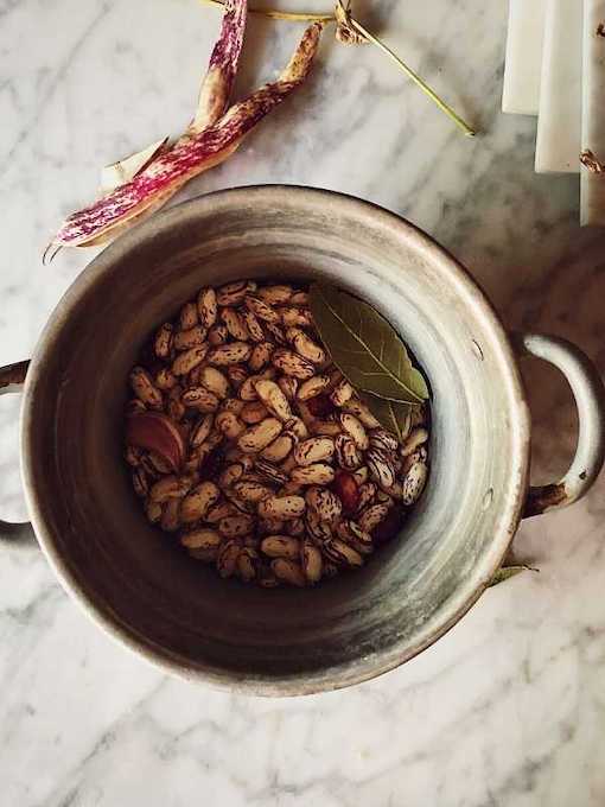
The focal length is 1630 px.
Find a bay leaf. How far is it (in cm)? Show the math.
Location: (365, 345)
Endpoints: (311, 286), (418, 402)
Size in the image = √((418 − 311)² + (402 − 286)²) = 158 px
True size ≈ 6.8 cm
Depth = focal length × true size / size in the image = 1630 × 6.8 / 158 = 70.2 cm
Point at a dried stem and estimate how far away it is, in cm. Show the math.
Location: (415, 78)
Endpoints: (351, 18), (473, 135)
Size in the image = √((473 − 351)² + (135 − 18)²) = 169 px
True size ≈ 7.6 cm
Depth = focal length × true size / size in the image = 1630 × 7.6 / 169 = 73.3 cm
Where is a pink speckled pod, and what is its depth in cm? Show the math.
Location: (189, 148)
Endpoints: (58, 246), (322, 27)
Size in the image = √((322 − 58)² + (246 − 27)²) = 343 px
True size ≈ 15.3 cm
Depth = focal length × true size / size in the image = 1630 × 15.3 / 343 = 72.7 cm
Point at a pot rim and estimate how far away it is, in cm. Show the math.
Location: (344, 668)
Endpoints: (266, 188), (294, 693)
Size in the image = √((294 − 266)² + (693 − 188)²) = 506 px
True size ≈ 19.8 cm
Depth = focal length × true size / size in the image = 1630 × 19.8 / 506 = 63.8 cm
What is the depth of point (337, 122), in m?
0.738
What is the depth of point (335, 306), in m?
0.707
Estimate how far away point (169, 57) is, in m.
0.743
